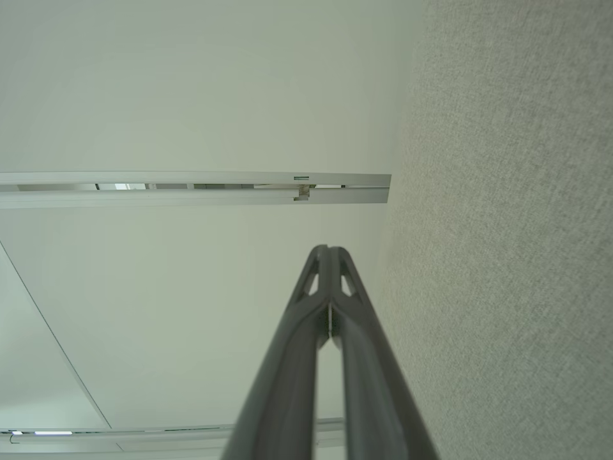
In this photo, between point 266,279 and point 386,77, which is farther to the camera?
point 266,279

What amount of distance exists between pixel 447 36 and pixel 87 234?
78.9 cm

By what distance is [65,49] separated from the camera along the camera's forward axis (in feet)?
1.814

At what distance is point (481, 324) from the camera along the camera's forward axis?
204mm

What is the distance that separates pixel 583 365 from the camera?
0.132 metres

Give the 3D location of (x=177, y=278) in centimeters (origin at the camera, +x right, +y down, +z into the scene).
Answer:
(-31.7, 11.9, 78.6)

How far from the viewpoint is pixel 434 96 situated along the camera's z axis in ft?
0.913

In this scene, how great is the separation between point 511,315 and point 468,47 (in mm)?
188

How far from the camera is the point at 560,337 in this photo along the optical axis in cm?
14.4

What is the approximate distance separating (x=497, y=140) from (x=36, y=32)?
0.742 m

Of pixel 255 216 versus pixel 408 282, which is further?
pixel 255 216

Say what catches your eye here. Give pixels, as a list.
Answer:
- point [327,251]

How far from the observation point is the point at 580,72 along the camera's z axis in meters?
0.130

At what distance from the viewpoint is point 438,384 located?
10.45 inches

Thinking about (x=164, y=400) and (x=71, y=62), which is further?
(x=164, y=400)

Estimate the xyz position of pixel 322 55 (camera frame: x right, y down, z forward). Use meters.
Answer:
(0.030, -0.323, 0.580)

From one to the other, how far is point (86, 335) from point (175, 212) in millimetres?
477

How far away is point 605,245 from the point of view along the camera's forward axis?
0.122m
